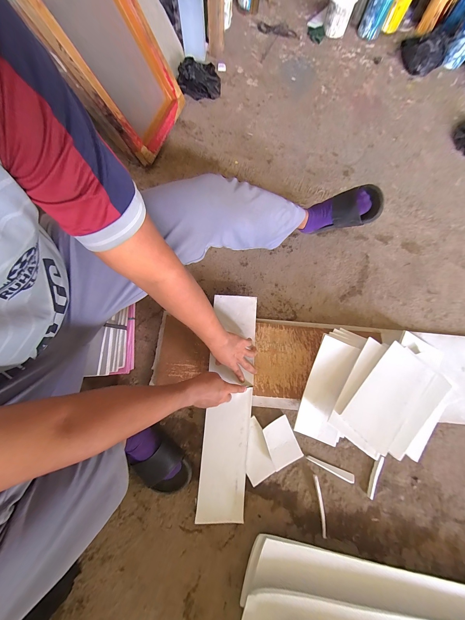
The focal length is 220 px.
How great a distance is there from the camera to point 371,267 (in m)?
0.778

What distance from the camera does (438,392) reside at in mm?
573

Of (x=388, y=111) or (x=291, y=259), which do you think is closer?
(x=291, y=259)

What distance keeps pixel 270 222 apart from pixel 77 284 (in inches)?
18.34

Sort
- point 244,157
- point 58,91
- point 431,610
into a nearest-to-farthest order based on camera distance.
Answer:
point 58,91, point 431,610, point 244,157

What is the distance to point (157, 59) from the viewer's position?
0.775 meters

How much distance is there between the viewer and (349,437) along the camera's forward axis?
536 millimetres

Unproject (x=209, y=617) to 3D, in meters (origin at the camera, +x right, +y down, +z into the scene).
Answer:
(-0.058, 0.753, 0.533)

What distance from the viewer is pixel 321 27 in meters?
1.003

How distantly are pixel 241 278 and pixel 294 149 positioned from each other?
596 mm

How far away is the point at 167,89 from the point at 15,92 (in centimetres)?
96.2

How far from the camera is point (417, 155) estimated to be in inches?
35.42

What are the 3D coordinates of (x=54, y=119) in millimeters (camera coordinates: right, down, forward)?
(-156, -167, 191)

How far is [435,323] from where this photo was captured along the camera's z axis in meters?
0.735

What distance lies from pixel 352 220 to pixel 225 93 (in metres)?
0.820

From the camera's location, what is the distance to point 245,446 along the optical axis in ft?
2.007

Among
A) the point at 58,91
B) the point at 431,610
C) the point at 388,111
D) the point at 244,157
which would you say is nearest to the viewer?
the point at 58,91

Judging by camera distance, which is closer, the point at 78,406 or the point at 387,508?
the point at 78,406

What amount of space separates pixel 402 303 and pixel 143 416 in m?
0.853

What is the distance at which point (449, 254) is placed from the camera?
2.620 ft

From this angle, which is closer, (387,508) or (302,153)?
(387,508)

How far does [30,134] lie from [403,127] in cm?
132.8

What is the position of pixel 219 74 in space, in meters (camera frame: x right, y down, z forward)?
(-0.057, -1.041, 0.959)
